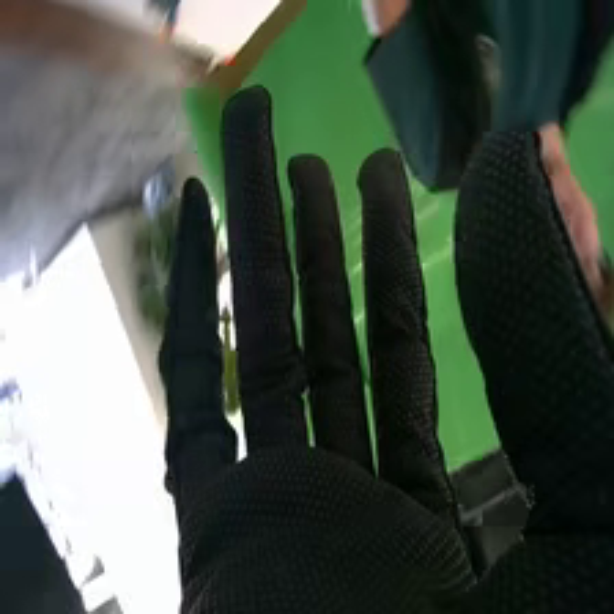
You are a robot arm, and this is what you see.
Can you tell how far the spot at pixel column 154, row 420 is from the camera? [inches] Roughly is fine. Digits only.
103
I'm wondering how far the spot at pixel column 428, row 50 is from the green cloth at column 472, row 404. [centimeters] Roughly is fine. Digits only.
95
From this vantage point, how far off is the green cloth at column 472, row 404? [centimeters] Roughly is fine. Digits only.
129
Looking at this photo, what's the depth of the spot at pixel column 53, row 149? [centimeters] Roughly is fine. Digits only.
156
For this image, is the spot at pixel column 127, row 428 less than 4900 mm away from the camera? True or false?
true
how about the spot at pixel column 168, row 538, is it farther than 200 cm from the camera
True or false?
true
